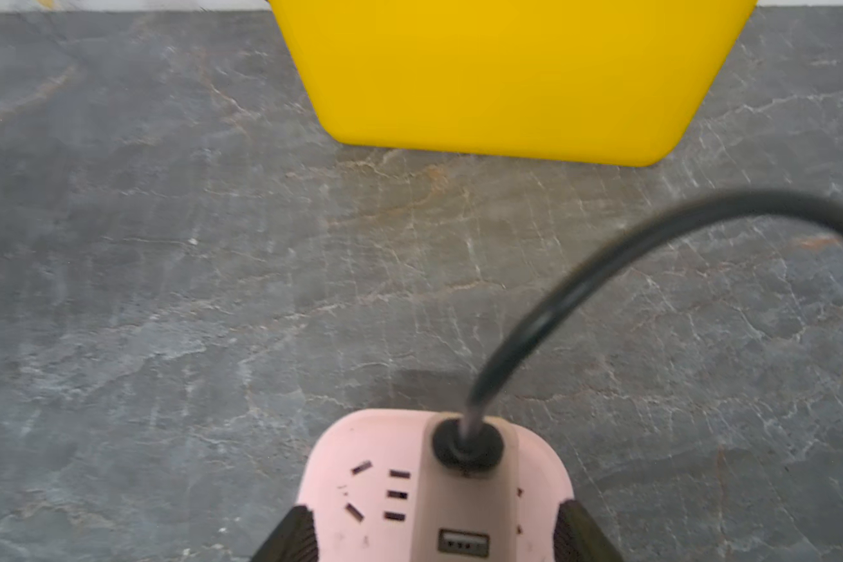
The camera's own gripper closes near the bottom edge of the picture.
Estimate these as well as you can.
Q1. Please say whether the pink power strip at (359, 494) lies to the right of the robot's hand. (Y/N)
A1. N

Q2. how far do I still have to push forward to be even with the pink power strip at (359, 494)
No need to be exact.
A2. 0.03 metres

